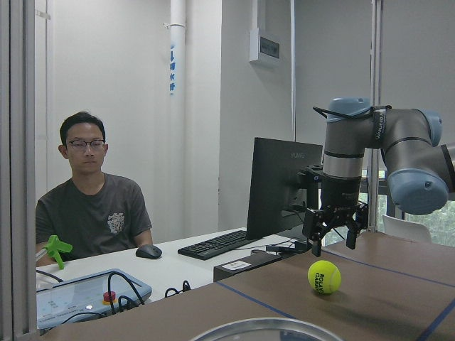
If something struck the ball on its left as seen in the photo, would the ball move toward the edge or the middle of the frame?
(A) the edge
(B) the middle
A
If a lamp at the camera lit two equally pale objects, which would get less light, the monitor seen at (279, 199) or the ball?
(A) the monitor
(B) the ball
A
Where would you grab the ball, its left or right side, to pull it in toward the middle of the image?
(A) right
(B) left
B
